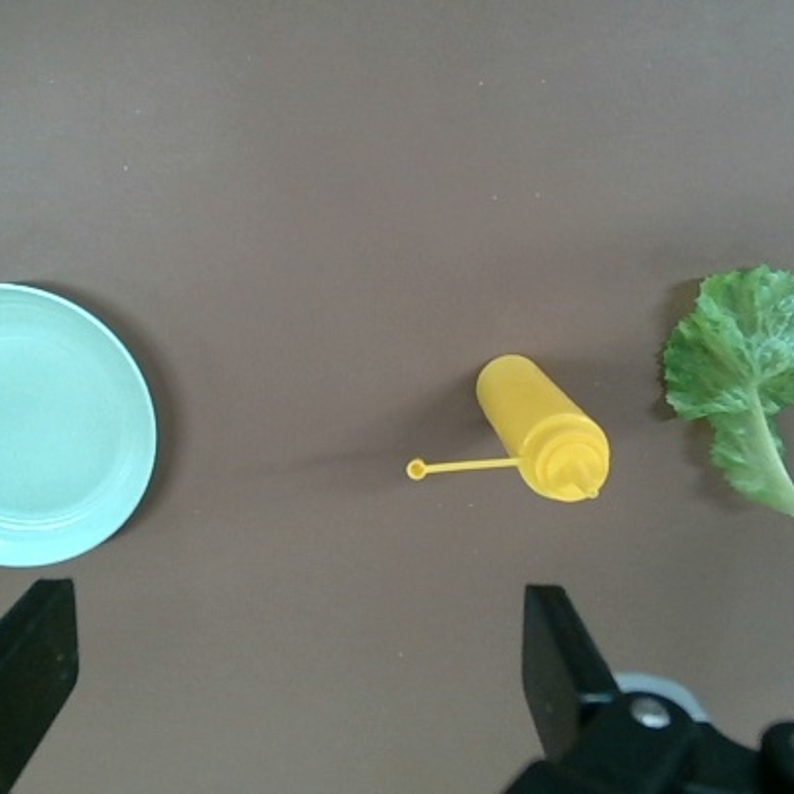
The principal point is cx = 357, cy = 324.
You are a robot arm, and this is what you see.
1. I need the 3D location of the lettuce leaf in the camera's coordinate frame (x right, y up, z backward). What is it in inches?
(10.2, -0.8, -20.0)
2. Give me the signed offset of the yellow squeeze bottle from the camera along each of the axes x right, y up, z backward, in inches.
(4.0, -2.5, -15.2)
